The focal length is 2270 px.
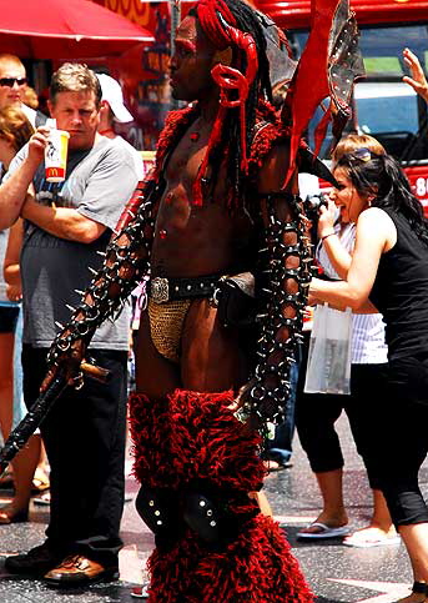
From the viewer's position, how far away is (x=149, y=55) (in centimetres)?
1690

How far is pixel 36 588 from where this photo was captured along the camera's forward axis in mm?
9209

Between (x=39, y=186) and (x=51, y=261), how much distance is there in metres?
0.37

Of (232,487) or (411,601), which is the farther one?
(411,601)

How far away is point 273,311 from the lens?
20.2ft

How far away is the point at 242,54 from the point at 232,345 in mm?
814

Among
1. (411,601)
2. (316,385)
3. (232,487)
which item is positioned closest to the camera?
(232,487)

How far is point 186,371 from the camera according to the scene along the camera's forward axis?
254 inches

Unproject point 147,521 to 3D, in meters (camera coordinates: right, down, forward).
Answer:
(-0.19, 0.63, 6.49)

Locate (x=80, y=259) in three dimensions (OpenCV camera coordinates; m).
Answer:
(-0.55, -0.17, 9.38)

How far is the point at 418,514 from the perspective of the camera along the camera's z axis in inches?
325

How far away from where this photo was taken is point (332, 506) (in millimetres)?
10413

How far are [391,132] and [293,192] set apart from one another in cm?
1002

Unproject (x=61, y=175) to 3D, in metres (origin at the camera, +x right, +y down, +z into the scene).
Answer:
(-0.61, -0.50, 9.05)

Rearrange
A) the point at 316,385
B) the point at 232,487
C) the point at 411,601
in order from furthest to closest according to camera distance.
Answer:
the point at 316,385, the point at 411,601, the point at 232,487

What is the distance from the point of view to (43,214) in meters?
9.27

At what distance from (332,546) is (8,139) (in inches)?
96.2

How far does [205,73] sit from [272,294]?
69 centimetres

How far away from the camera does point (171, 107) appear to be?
16.1 meters

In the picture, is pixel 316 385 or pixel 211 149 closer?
pixel 211 149

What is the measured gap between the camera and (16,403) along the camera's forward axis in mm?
11505

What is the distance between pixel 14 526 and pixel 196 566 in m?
4.43

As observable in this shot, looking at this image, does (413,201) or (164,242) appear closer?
(164,242)
